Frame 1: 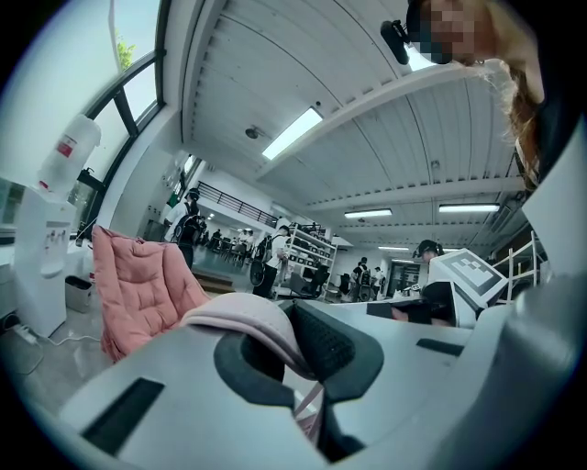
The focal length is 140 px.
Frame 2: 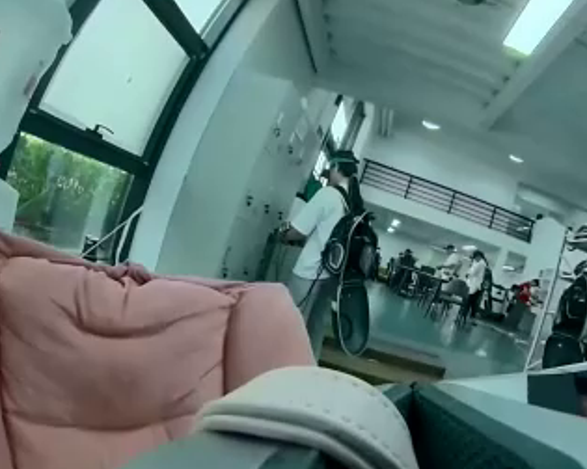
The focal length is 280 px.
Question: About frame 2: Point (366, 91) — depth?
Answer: About 2.93 m.

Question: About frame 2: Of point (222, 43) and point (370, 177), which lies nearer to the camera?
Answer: Point (222, 43).

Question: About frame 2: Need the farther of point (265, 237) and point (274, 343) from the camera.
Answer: Point (265, 237).

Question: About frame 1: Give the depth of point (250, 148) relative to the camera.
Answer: About 2.65 m.

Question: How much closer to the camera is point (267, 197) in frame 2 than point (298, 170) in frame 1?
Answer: 0.92 m.

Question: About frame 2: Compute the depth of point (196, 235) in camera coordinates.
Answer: About 1.85 m.

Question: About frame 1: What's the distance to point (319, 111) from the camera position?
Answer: About 1.55 m.

